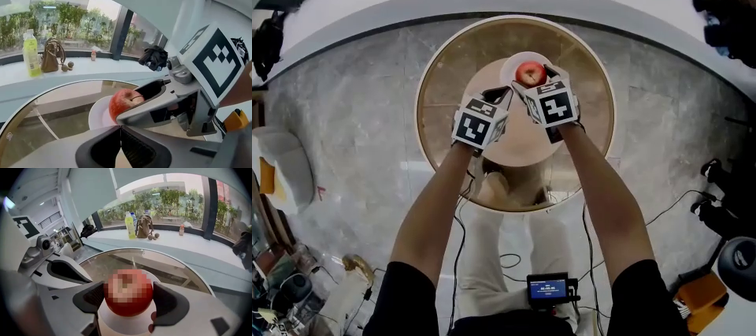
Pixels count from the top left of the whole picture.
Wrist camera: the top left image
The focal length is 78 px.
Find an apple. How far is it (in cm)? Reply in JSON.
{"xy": [122, 103], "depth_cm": 14.0}
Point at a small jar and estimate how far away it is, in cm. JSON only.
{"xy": [93, 53], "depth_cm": 64.6}
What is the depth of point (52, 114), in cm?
14.8
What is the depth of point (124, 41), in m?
0.794
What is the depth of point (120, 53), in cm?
85.3
